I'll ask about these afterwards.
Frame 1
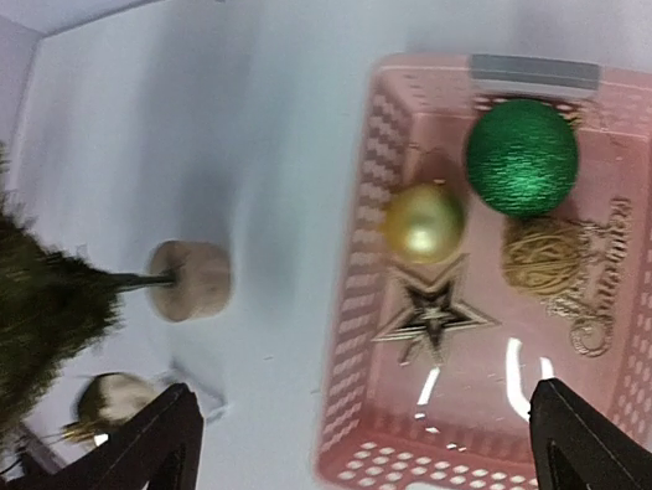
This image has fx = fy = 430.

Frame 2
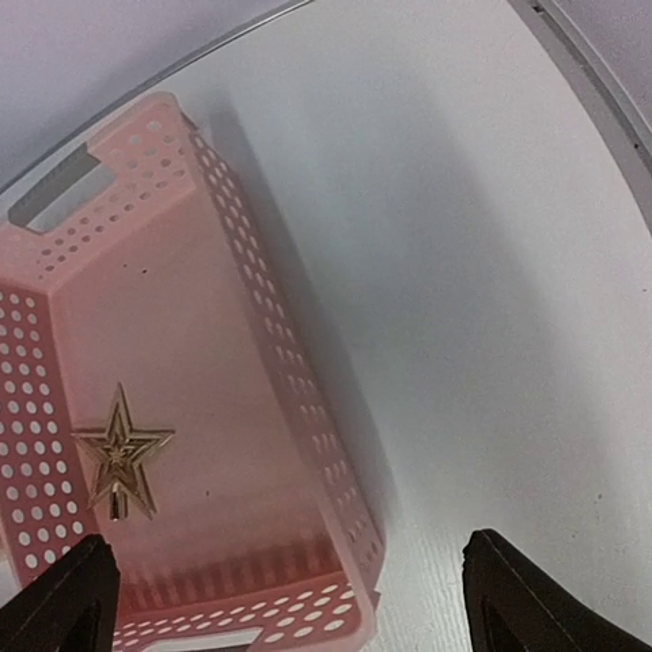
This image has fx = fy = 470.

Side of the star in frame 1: right.
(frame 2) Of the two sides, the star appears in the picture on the left.
